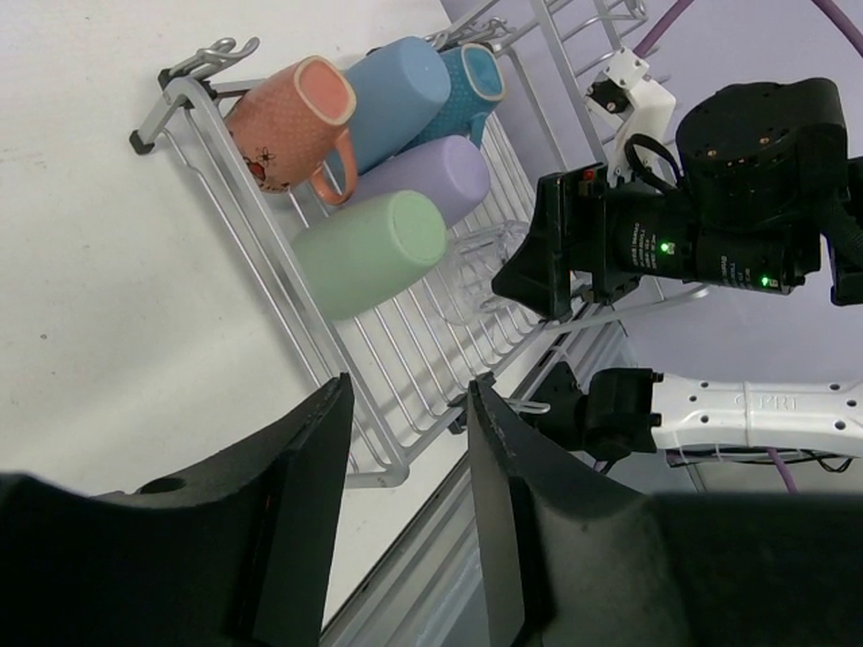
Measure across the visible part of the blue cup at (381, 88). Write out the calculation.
Actual size ~ 6.5 cm
Endpoints: (363, 60), (414, 136)
Size in pixels = sqrt((414 - 363)**2 + (136 - 60)**2) = 92 px
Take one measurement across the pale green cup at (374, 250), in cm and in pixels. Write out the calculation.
Actual size ~ 6.5 cm
Endpoints: (352, 205), (396, 293)
Size in pixels = sqrt((396 - 352)**2 + (293 - 205)**2) = 98 px
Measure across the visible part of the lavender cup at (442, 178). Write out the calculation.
Actual size ~ 8.8 cm
Endpoints: (380, 164), (489, 189)
Size in pixels = sqrt((489 - 380)**2 + (189 - 164)**2) = 112 px
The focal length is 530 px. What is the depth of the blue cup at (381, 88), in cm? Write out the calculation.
Depth = focal length * actual size / size in pixels = 530 * 6.5 / 92 = 37.4 cm
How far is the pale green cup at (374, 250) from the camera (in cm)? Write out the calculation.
Depth = focal length * actual size / size in pixels = 530 * 6.5 / 98 = 35.2 cm
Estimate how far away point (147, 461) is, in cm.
34.1
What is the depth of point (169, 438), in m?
0.353
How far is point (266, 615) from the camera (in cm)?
7.6
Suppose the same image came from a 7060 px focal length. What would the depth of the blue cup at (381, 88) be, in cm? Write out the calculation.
Depth = focal length * actual size / size in pixels = 7060 * 6.5 / 92 = 498.8 cm
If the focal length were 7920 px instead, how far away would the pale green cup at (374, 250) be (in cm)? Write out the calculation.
Depth = focal length * actual size / size in pixels = 7920 * 6.5 / 98 = 525.3 cm
